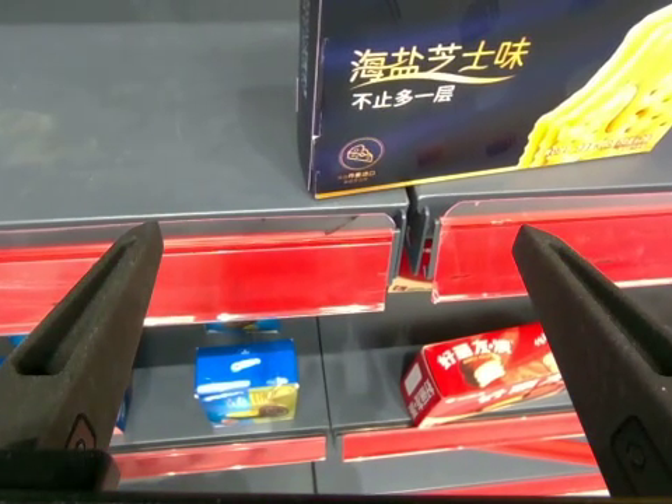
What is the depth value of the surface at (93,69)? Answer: 22.0 cm.
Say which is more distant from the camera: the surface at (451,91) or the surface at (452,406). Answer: The surface at (452,406).
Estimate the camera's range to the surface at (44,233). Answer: 17.0 cm.
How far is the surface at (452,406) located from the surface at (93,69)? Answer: 43.4 cm.
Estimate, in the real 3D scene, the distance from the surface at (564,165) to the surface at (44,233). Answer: 22.2 cm.
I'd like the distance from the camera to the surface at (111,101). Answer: 21.0 cm.
